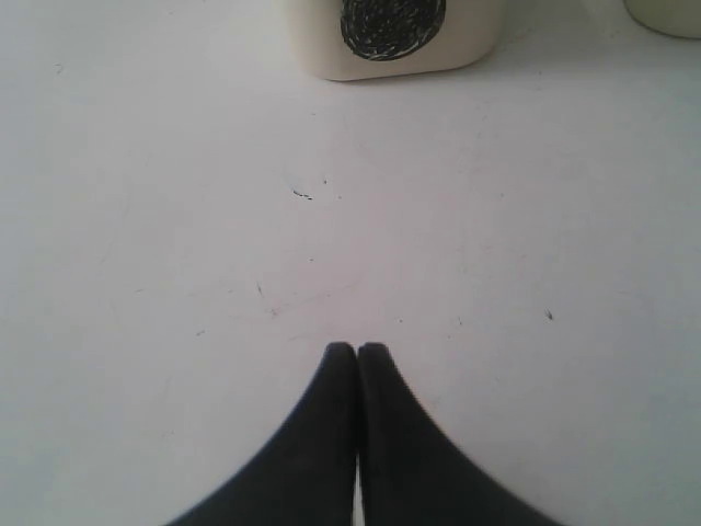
Estimate, in the real 3D scene, the distance from the circle bin at pixel column 394, row 45 to the spot at column 240, row 218.
[1] 5.8 inches
[2] 8.9 inches
[1] 5.8 inches
Estimate, in the real 3D scene, the distance from the spot at column 148, row 491 to the spot at column 54, row 293.
[1] 4.7 inches
[2] 2.5 inches
[3] 8.8 inches
[4] 16.7 inches
[1] 4.7 inches
Estimate, in the real 3D scene, the distance from the spot at column 379, row 151 to the spot at column 403, row 347.
[1] 14.6 inches
[2] 5.2 inches
[3] 8.8 inches
[2] 5.2 inches
Estimate, in the real 3D scene, the distance from the spot at column 268, row 475 to the spot at column 664, row 109.
[1] 63.3 inches
[2] 13.8 inches
[3] 22.9 inches
[4] 38.1 inches
[2] 13.8 inches
Could you figure out which of the circle bin at pixel column 394, row 45 and the spot at column 148, row 491 is farther away?
[1] the spot at column 148, row 491
[2] the circle bin at pixel column 394, row 45
[2] the circle bin at pixel column 394, row 45
Does the spot at column 664, row 109 fall at a range of less than 30 inches from the camera?
[1] Yes
[2] No
[1] Yes
